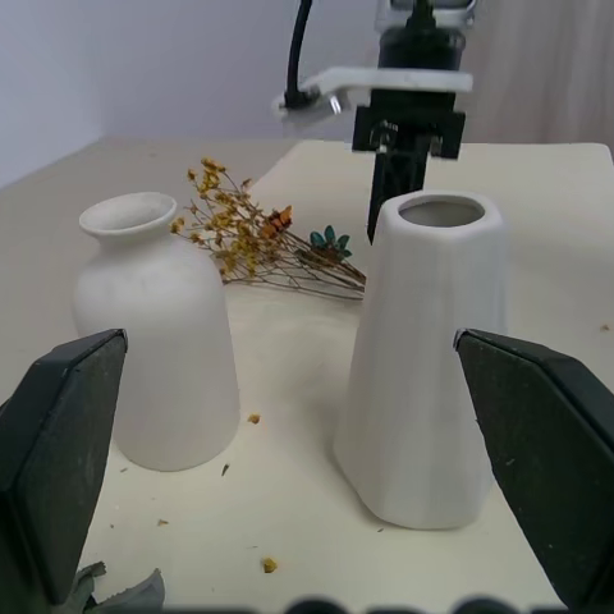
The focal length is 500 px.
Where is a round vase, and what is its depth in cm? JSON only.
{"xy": [149, 284], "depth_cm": 22.1}
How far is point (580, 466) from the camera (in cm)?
6.7
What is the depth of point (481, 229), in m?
0.165
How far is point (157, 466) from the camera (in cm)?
26.7
